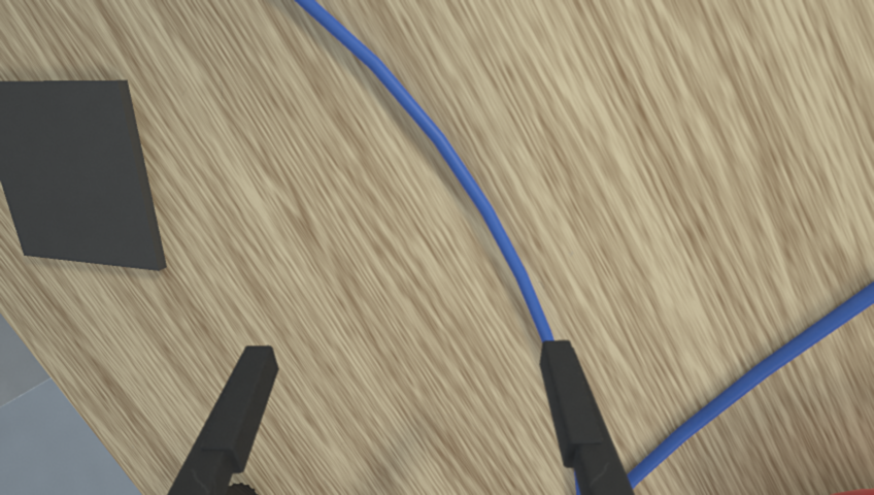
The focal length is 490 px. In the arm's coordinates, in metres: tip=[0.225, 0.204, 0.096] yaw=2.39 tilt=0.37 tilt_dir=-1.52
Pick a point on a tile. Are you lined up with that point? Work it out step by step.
Tile: pixel (77, 173)
Going straight down, the gripper lands at: (455, 277)
Gap right in the picture: about -0.181 m
Gap up in the picture: about 0.037 m
Picture right, in the arm's axes = (cos(yaw), sin(yaw)) = (cos(2.39), sin(2.39)) = (-0.731, 0.683)
Picture up, in the arm's axes = (-sin(yaw), cos(yaw)) = (-0.683, -0.731)
Move = gap right * picture right + gap up * picture up = -0.181 * (-0.731, 0.683) + 0.037 * (-0.683, -0.731) = (0.107, -0.151) m
Target = tip + move = (0.225, 0.204) + (0.107, -0.151) = (0.332, 0.053) m
Length of the move = sqrt(0.107^2 + (-0.151)^2) = 0.185 m
Lined up (within 0.02 m)? 0.185 >= 0.02, so no
